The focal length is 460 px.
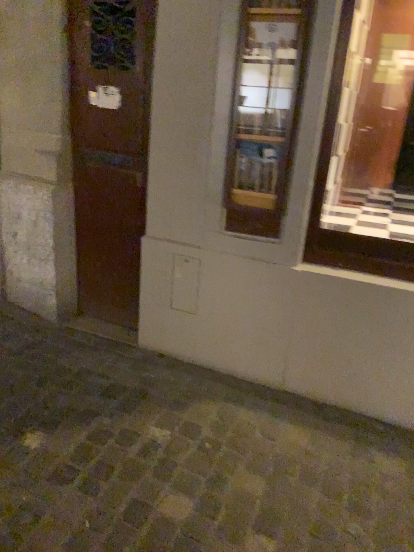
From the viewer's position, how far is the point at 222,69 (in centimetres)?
190

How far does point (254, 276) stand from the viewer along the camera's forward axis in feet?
6.89

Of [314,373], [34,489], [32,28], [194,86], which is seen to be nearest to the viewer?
[34,489]

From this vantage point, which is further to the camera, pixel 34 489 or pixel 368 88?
pixel 368 88

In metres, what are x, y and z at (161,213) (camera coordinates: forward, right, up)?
(2.21, -0.21, 0.27)

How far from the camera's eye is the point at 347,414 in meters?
2.11

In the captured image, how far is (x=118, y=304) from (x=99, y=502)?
49.5 inches

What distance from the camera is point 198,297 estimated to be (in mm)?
2242

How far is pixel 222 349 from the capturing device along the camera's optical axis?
2.28m

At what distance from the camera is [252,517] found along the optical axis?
154cm

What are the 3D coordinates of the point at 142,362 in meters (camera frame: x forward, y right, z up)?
(2.35, -0.33, -0.47)

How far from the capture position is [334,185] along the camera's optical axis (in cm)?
259

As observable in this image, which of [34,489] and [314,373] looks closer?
[34,489]

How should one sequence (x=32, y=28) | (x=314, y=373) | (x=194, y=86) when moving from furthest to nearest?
(x=32, y=28)
(x=314, y=373)
(x=194, y=86)

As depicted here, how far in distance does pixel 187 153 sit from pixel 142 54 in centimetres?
53

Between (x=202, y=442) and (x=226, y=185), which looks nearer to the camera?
(x=202, y=442)

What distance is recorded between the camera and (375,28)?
2426mm

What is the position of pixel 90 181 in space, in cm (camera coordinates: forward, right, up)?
(249, -63, 48)

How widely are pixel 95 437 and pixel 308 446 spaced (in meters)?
0.87

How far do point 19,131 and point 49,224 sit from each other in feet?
1.81

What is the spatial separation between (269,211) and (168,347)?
90cm

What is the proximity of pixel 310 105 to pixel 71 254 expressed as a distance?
1572 mm

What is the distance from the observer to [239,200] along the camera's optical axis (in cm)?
204
